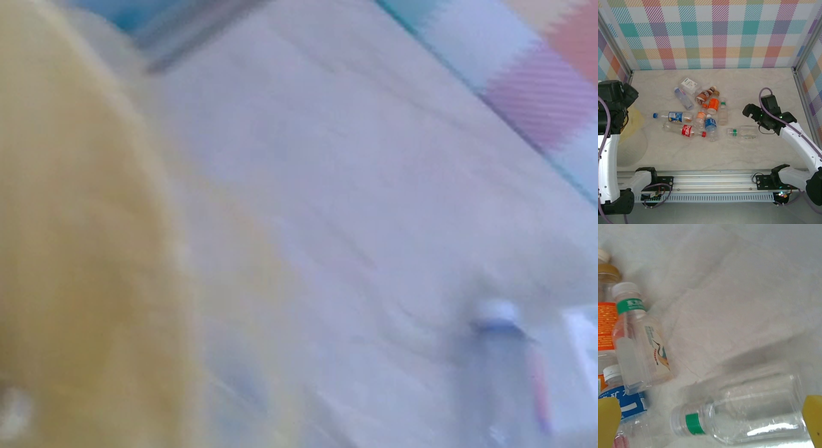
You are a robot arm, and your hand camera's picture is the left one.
Q: Approach-axis distance from fingertips to the bottles at x=502, y=423, please. Measure in cm. Digits only.
A: 26.6
Q: Does the bottles at x=502, y=423 lie left or right of the jaws?
A: right
